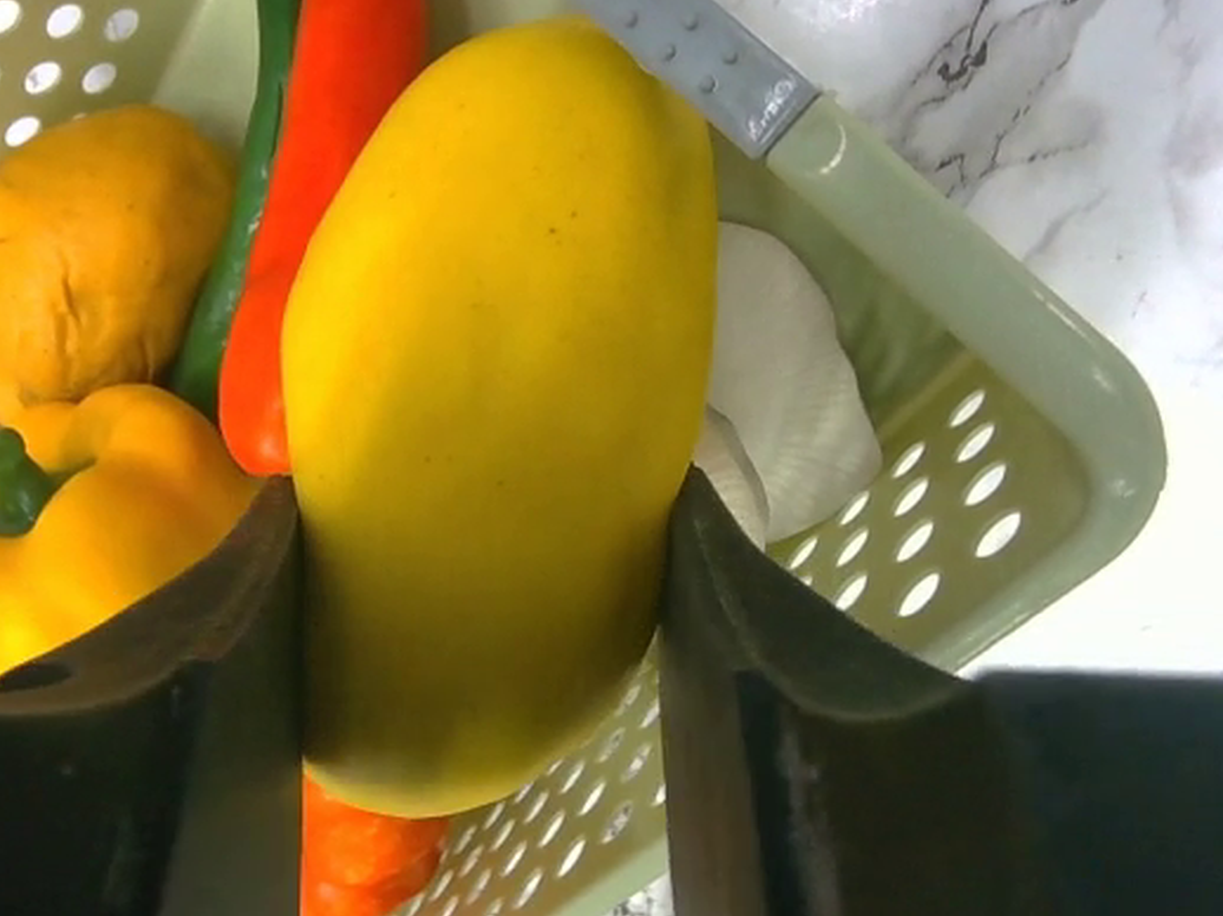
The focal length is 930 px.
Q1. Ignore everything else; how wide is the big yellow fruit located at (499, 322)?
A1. 54 mm

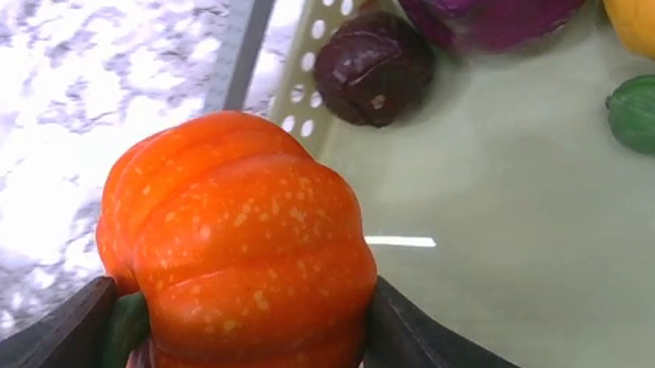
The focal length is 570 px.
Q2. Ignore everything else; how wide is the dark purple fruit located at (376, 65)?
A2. 48 mm

